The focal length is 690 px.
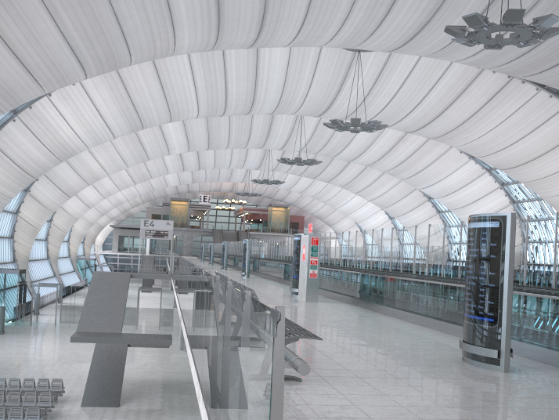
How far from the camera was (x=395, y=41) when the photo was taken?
3445 centimetres

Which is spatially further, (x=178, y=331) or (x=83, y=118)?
(x=178, y=331)

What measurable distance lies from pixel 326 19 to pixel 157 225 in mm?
12380

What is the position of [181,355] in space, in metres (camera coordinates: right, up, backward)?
(-5.76, -8.52, -40.37)

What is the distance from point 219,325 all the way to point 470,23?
838 inches

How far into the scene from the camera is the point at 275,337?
2.42 m

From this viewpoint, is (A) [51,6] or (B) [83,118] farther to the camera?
(B) [83,118]

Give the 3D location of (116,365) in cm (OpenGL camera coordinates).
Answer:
(-702, -668, -2956)

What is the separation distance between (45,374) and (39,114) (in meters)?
17.9

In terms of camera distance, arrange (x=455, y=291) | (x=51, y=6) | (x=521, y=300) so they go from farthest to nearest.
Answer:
(x=51, y=6) → (x=455, y=291) → (x=521, y=300)

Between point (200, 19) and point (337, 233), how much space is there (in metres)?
11.0

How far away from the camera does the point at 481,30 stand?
24.0 meters

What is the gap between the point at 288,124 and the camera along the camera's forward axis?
64763 millimetres

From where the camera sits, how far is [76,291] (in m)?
51.5

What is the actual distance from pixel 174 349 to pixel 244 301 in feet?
134

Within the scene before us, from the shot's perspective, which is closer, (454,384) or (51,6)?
(454,384)

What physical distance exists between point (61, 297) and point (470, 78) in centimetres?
3290

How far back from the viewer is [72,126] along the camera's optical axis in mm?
45431

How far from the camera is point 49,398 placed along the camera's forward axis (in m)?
24.7

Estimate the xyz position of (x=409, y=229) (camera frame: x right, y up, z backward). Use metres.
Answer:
(3.59, -0.55, -19.10)

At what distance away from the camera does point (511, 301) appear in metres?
8.12

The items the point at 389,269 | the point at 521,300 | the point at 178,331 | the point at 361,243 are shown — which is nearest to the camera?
the point at 521,300

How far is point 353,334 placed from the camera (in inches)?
442
